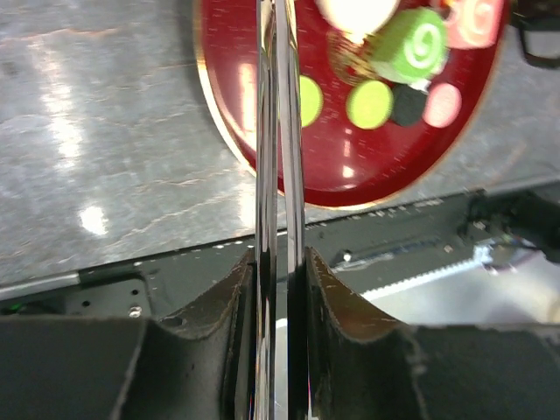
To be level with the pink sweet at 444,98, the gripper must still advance 24.0 cm.
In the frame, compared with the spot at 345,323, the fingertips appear higher.
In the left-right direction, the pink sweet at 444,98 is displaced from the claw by 17.0 cm to the right.
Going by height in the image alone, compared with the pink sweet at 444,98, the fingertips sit lower.
